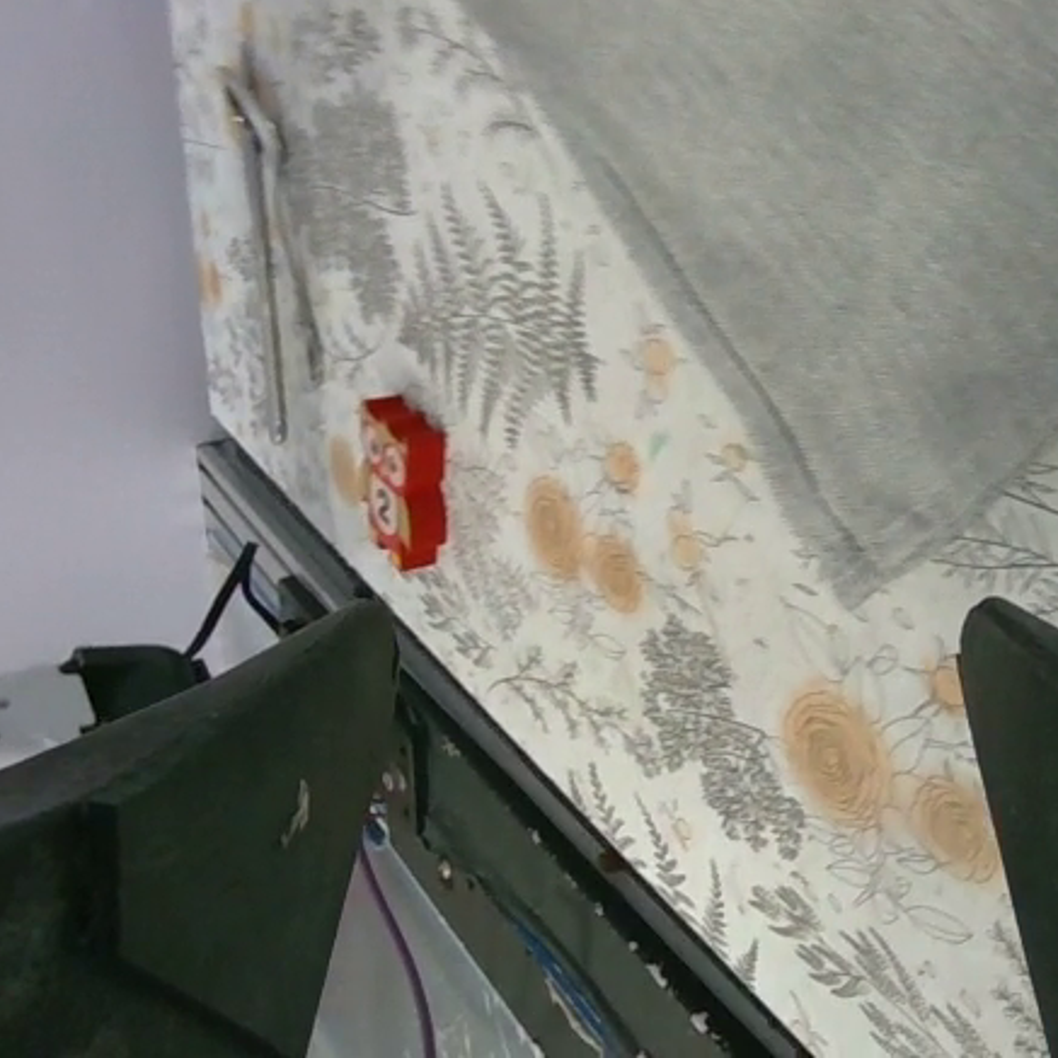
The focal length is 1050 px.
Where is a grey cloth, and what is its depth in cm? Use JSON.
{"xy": [947, 119], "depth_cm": 22.0}
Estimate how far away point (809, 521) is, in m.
0.26
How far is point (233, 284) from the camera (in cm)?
64.9
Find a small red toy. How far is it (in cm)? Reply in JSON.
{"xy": [405, 441], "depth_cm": 44.3}
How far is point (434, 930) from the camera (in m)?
0.58
